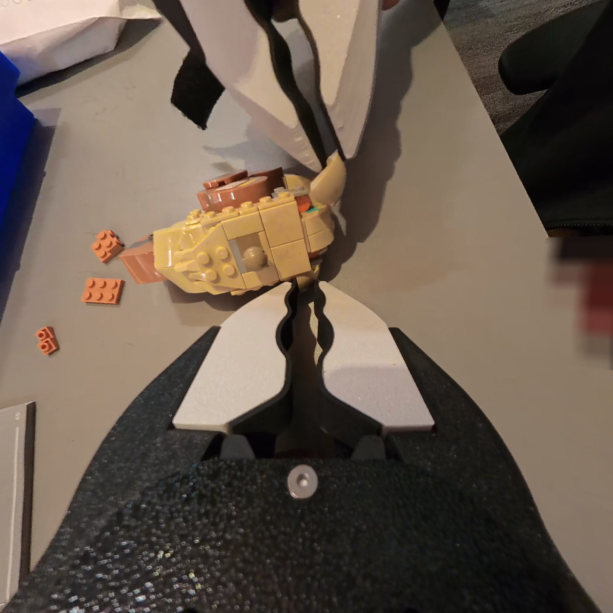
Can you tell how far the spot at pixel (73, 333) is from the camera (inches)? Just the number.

6.4

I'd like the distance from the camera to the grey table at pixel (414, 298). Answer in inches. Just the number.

5.7

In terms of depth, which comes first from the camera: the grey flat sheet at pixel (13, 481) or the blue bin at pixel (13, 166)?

grey flat sheet

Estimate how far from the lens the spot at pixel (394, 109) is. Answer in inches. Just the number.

6.9

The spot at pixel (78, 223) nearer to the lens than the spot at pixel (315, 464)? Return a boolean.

false

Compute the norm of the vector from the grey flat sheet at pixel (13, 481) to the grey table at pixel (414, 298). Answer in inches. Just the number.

9.6

